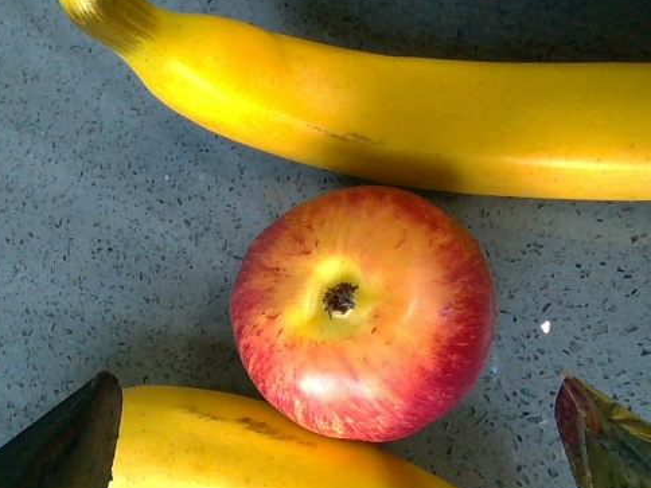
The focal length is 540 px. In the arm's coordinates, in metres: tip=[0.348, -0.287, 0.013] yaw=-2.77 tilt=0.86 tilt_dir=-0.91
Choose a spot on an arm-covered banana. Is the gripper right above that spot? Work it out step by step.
Arm-covered banana: at (299, 480)
Where the gripper would land: (351, 401)
Error right in the picture ≈ -0.019 m
Error up in the picture ≈ -0.019 m
Picture right, in the arm's axes = (cos(yaw), sin(yaw)) = (cos(-2.77), sin(-2.77)) = (-0.932, -0.363)
Picture up, in the arm's axes = (-sin(yaw), cos(yaw)) = (0.363, -0.932)
Move = error right × picture right + error up × picture up = -0.019 × (-0.932, -0.363) + (-0.019) × (0.363, -0.932) = (0.011, 0.025) m
Goal = tip + move = (0.348, -0.287) + (0.011, 0.025) = (0.359, -0.262) m
Length of the move = √(0.011² + 0.025²) = 0.027 m
Lined up (within 0.02 m)? 0.027 ≥ 0.02, so no
